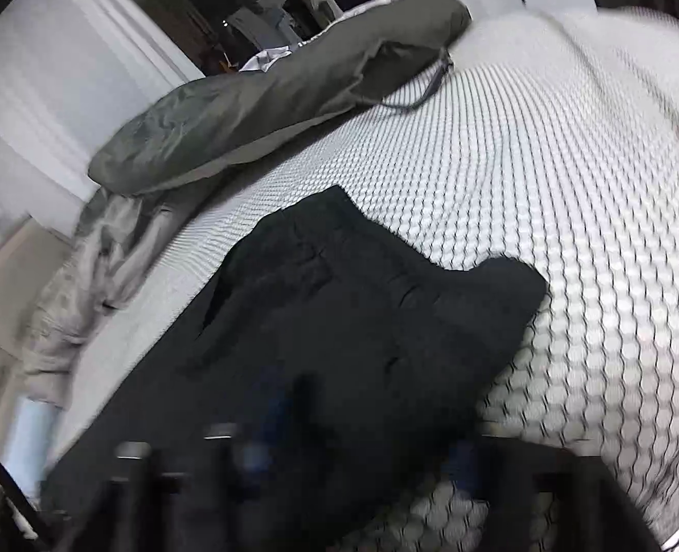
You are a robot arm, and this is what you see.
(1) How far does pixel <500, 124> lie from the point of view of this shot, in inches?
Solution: 9.3 in or so.
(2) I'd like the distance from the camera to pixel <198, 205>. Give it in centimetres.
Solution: Estimated at 71.0 cm.
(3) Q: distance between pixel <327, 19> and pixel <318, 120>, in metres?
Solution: About 2.821 m apart.
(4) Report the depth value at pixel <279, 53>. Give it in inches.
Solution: Pixel <279, 53> sits about 36.5 in away.
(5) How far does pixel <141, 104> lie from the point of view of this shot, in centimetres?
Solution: Maybe 131.6 cm.
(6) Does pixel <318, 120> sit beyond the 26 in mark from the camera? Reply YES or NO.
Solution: NO
